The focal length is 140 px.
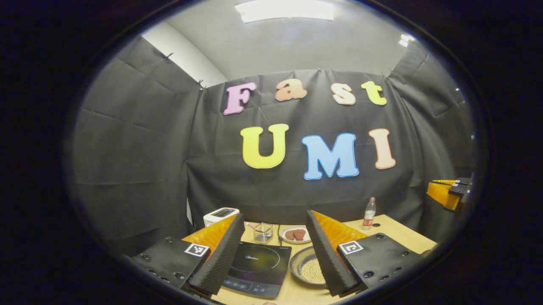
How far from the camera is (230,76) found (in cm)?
250.0

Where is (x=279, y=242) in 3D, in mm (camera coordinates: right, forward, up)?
(40, 585, -539)

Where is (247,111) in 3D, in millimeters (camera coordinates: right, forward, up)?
(-194, 1035, 399)

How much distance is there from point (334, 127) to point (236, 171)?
2.589 feet

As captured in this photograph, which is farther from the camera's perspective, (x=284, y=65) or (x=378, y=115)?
(x=284, y=65)

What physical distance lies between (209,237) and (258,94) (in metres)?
1.18

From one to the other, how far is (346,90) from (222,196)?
54.94 inches

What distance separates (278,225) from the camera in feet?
2.68

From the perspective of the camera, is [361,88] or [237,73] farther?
[237,73]

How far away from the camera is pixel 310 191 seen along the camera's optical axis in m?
0.82

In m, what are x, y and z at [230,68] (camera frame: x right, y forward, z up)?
(-0.877, 2.248, 2.106)

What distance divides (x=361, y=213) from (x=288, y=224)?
520 mm

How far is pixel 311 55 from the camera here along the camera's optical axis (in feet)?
5.86

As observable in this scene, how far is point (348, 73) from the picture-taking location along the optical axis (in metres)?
0.91

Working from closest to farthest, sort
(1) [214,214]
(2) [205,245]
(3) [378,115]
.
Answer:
1. (2) [205,245]
2. (1) [214,214]
3. (3) [378,115]

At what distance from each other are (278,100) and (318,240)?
3.530 ft

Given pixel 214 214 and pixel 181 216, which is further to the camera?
pixel 181 216

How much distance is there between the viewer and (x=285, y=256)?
0.40 meters

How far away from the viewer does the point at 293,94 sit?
978 millimetres

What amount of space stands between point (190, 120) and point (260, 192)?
998 mm

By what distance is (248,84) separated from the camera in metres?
1.11

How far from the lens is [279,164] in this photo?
0.90 meters

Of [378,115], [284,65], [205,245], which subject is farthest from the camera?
[284,65]
